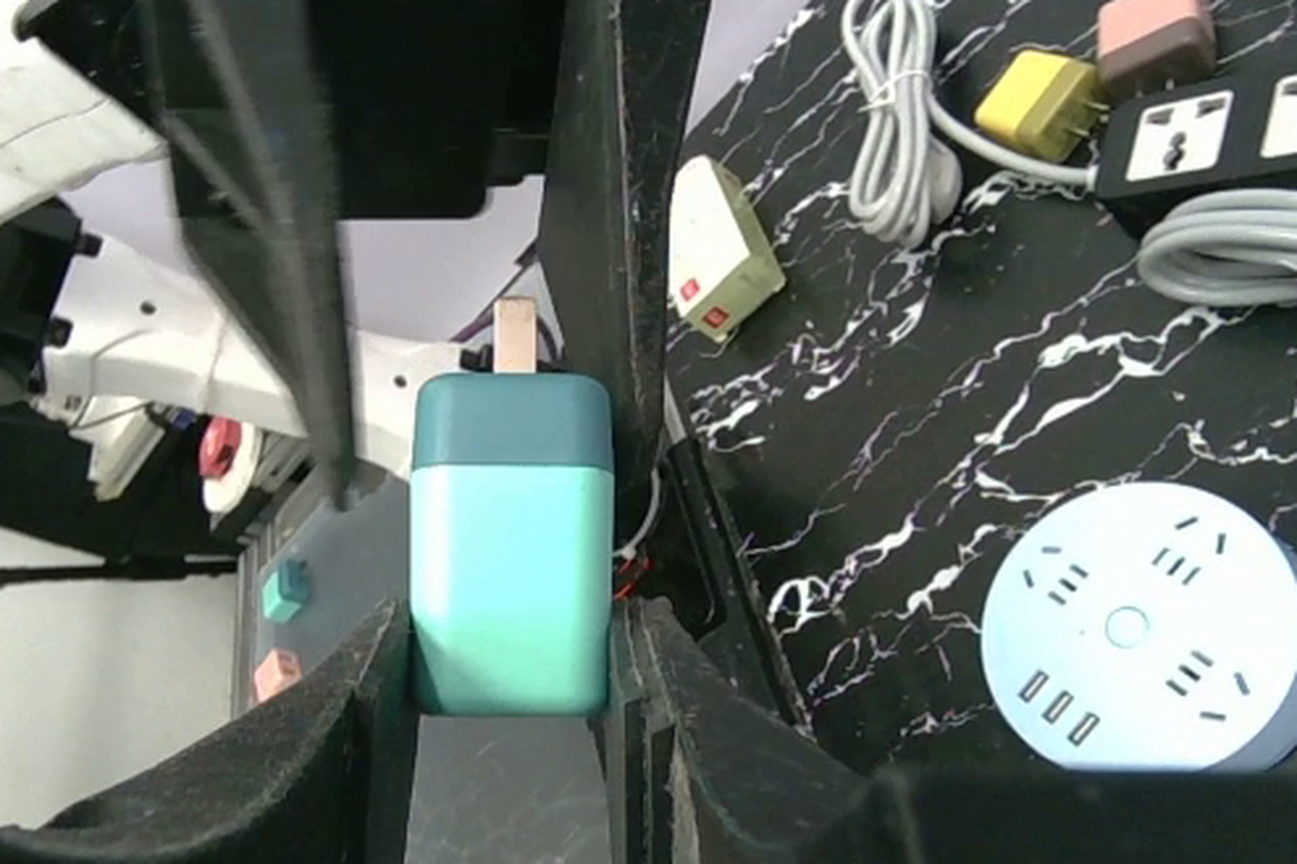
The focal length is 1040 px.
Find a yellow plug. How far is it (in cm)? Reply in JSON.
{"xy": [1038, 106], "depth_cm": 46.7}
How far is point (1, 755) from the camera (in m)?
1.607
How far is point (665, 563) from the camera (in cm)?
58.5
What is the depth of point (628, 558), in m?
0.600
